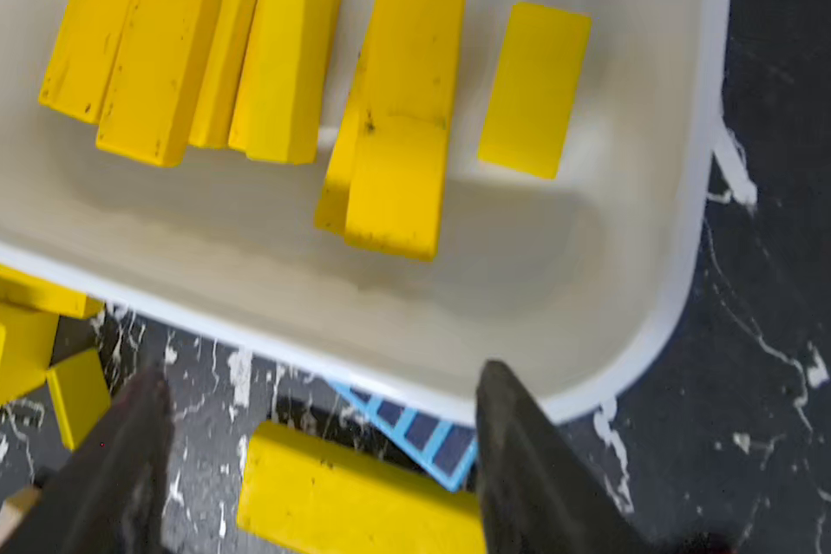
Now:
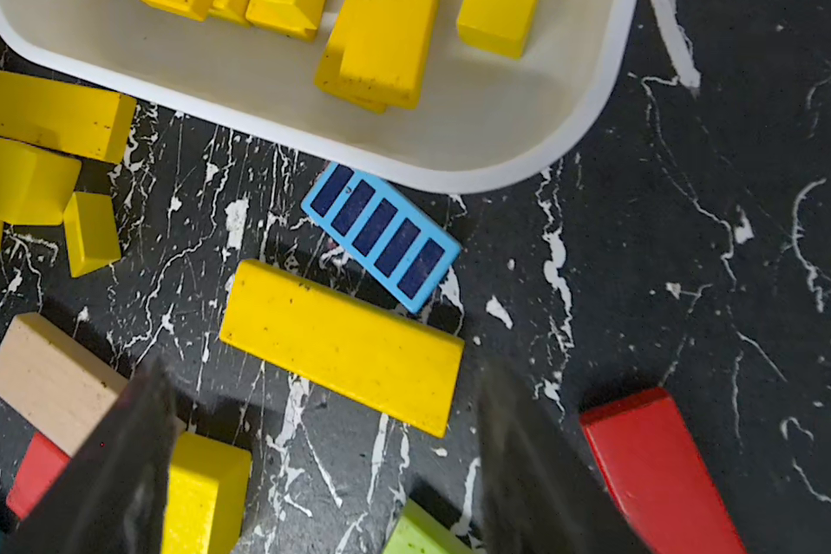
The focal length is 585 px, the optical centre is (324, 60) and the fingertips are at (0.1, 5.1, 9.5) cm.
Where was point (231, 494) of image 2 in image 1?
out of view
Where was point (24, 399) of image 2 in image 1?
out of view
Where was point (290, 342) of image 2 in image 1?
[317, 528]
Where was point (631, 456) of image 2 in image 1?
out of view
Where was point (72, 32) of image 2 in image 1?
[27, 181]
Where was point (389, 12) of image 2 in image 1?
[398, 153]
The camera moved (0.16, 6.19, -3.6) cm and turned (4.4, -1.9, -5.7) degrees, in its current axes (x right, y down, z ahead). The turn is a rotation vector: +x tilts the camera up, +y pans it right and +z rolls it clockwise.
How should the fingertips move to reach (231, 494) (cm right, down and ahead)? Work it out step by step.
In image 1: out of view, so can't triangulate
Estimated depth ≈ 21.3 cm
Right of the camera ≈ -3.4 cm
Down from the camera ≈ 14.8 cm
From the fingertips = (right, down, depth) - fingertips = (-3.4, 14.8, 21.3) - (0.1, 5.1, 9.5) = (-3.5, 9.7, 11.8) cm
Is that point where the fingertips would close? no
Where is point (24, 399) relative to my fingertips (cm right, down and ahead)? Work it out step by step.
In image 1: out of view, so can't triangulate
Estimated depth ≈ 24.6 cm
Right of the camera ≈ -12.6 cm
Down from the camera ≈ 13.3 cm
From the fingertips = (right, down, depth) - fingertips = (-12.6, 13.3, 24.6) - (0.1, 5.1, 9.5) = (-12.7, 8.2, 15.1) cm
Is that point where the fingertips would close? no
